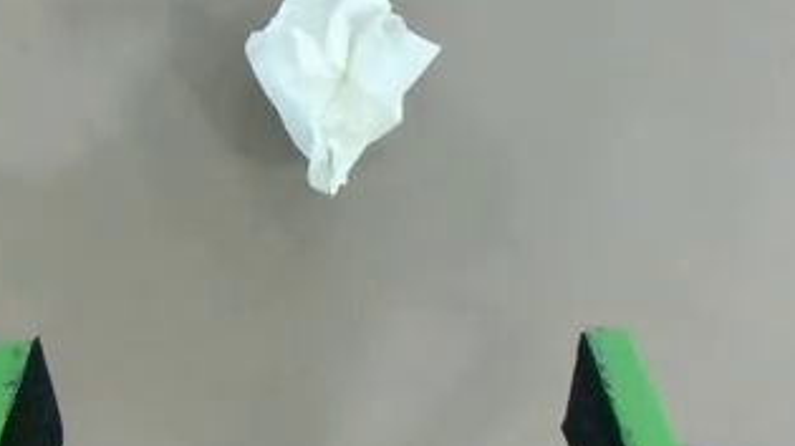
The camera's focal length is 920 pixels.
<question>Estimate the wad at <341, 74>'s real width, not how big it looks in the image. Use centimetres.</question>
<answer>Probably around 4.7 centimetres.</answer>
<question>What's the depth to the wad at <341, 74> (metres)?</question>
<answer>Looks like 0.260 metres.</answer>
